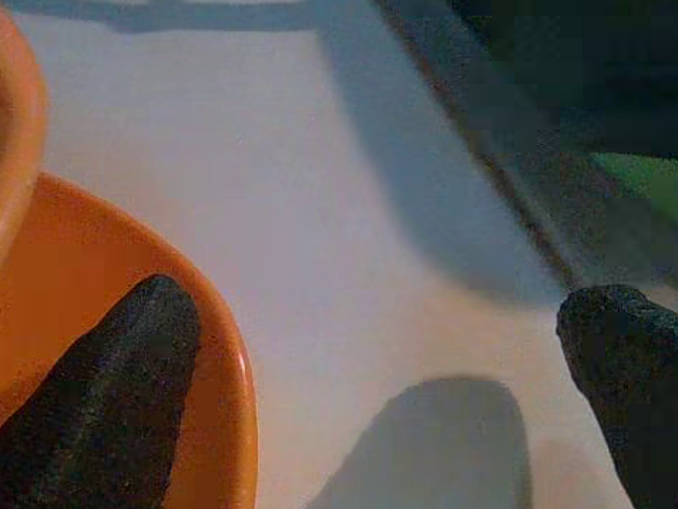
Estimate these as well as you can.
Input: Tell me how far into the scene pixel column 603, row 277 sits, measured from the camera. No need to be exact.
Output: approximately 14 cm
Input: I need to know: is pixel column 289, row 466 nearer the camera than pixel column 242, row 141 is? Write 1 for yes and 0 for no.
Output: 1
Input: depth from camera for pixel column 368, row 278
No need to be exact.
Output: approximately 14 cm
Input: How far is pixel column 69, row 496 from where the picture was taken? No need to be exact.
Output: approximately 6 cm
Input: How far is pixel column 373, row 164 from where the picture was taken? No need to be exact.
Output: approximately 17 cm
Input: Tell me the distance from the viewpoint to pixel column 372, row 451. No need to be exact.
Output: approximately 11 cm
